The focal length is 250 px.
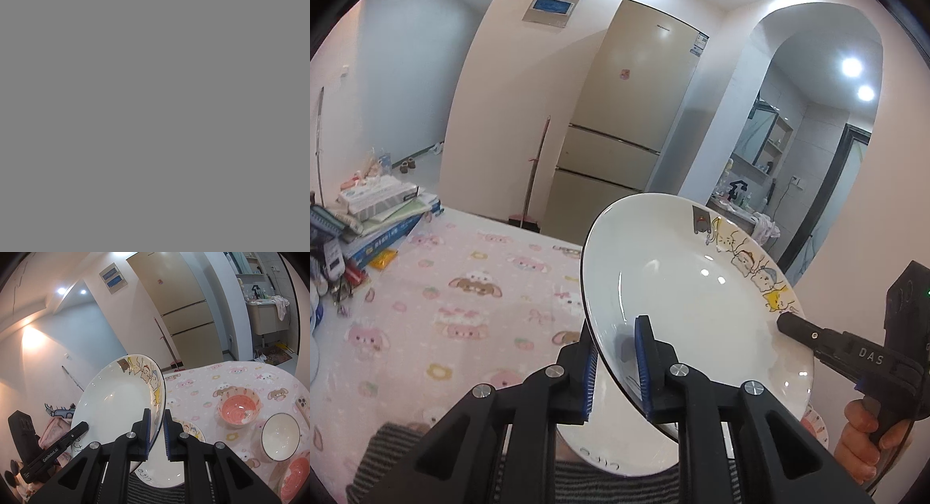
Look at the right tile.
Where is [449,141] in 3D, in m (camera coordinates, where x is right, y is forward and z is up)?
(-1.278, 1.374, 0.842)

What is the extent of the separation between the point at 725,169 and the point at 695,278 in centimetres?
161.3

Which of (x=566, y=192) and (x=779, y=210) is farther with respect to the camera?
(x=779, y=210)

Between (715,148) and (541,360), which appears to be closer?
(541,360)

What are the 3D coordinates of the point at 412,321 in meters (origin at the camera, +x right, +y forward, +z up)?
(-0.306, 0.253, -0.099)

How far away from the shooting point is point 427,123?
2.228 m

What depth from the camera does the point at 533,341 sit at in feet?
1.097

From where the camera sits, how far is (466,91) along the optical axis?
1.207 m

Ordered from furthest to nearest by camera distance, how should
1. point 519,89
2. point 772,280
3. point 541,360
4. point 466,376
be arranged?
point 519,89 → point 541,360 → point 466,376 → point 772,280

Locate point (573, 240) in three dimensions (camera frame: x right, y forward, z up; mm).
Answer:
(-287, 1492, 74)

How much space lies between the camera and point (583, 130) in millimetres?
1154

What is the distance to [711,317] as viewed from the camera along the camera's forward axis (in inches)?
6.72

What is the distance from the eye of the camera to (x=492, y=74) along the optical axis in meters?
1.196

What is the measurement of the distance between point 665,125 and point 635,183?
0.381m

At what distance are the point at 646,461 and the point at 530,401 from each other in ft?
0.878

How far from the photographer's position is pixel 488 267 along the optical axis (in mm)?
423

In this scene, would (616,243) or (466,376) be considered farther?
(466,376)

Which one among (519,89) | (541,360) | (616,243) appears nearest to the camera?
(616,243)

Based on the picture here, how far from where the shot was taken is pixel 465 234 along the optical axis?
18.76 inches

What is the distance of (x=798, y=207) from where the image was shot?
179.3 cm

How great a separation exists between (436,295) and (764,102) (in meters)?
2.536

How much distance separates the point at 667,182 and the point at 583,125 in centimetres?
78.3

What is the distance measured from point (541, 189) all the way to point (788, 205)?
2165 mm
